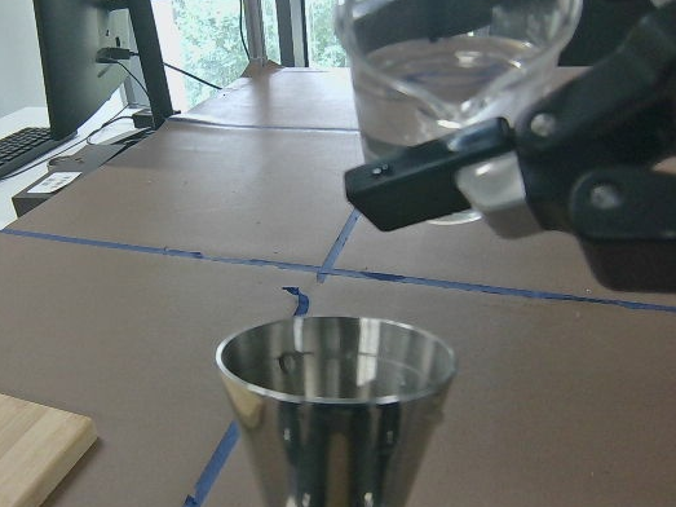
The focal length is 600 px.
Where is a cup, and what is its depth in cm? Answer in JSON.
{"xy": [456, 23], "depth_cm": 15.0}
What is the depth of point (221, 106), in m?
1.097
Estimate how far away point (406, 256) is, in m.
0.578
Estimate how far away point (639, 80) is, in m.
0.114
